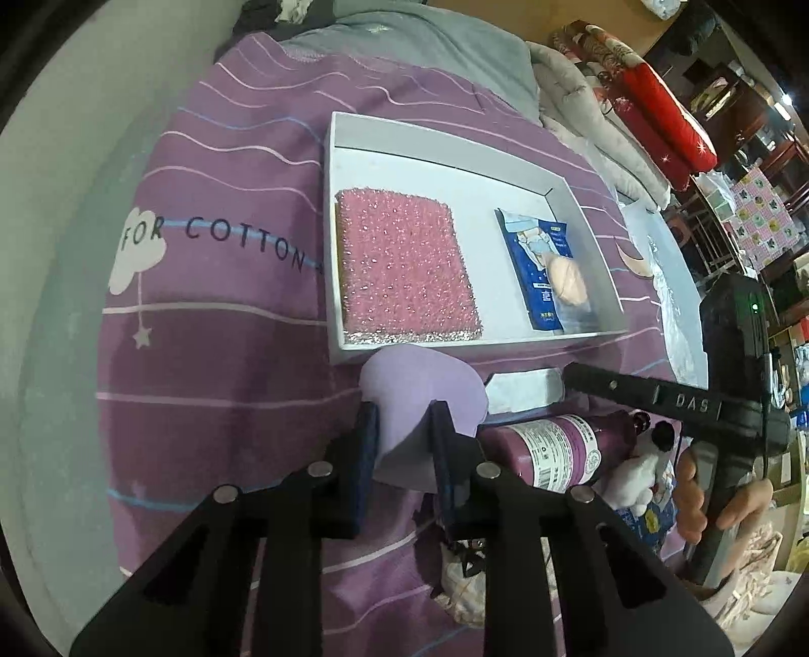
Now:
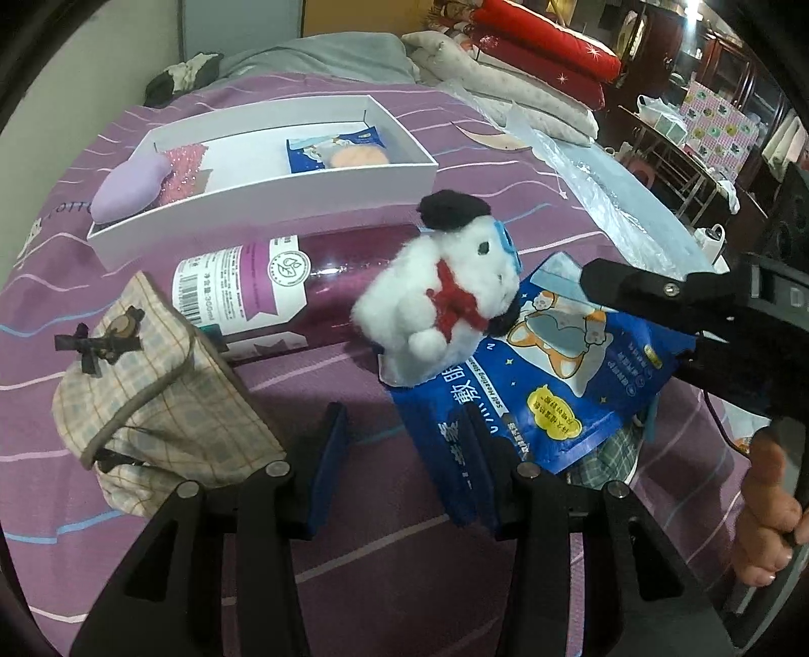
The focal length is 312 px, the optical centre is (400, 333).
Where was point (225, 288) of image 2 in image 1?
[563, 478]
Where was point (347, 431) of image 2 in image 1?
hidden
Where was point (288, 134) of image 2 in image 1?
[493, 194]
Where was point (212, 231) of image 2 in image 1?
[486, 361]
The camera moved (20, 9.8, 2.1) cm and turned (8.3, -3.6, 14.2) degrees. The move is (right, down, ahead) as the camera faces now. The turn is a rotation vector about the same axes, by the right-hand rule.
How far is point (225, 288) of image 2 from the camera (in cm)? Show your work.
Match in image 1: (563, 478)
Lens distortion: too large to triangulate
Depth by eye ≈ 11.3 cm
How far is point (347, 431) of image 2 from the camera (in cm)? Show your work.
Match in image 1: hidden, so can't triangulate
Depth by eye ≈ 11.2 cm
